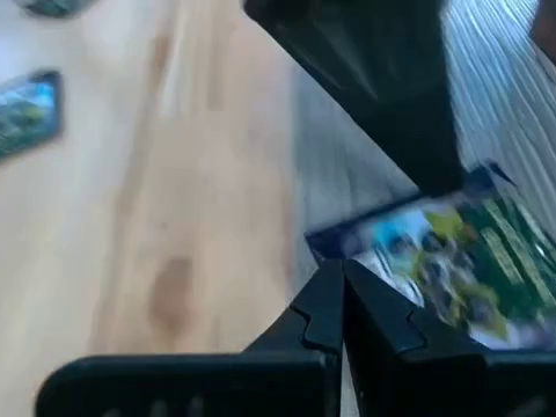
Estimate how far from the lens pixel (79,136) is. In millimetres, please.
Roughly 227 millimetres.
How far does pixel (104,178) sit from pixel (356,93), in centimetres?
Roughly 14.5 centimetres.
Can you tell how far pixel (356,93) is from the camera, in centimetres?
Roughly 10.9 centimetres.
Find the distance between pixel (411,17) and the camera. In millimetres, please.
Roughly 98 millimetres.
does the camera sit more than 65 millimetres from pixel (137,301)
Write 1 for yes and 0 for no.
1
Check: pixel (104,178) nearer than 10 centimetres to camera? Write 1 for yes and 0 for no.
0
